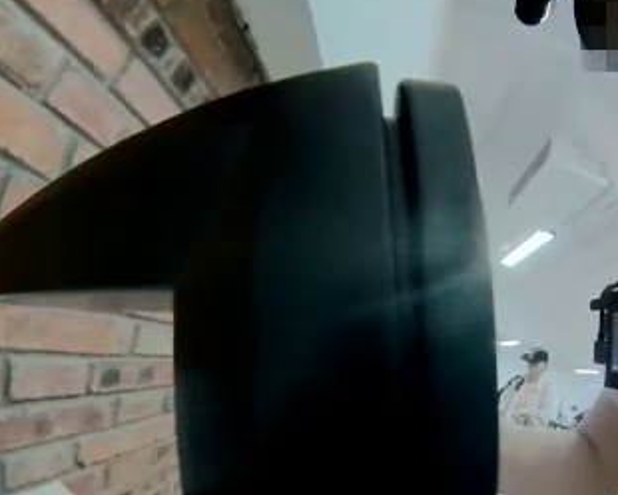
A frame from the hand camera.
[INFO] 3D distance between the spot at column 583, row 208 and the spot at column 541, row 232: 0.70 meters
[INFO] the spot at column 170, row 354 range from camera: 0.49 meters
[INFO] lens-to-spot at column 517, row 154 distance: 2.38 meters
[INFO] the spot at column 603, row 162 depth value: 1.82 meters
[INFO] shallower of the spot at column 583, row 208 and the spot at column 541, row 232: The spot at column 583, row 208
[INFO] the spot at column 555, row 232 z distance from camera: 2.77 meters
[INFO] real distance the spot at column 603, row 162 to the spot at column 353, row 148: 2.97 meters
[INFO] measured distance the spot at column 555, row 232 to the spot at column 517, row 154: 1.15 meters
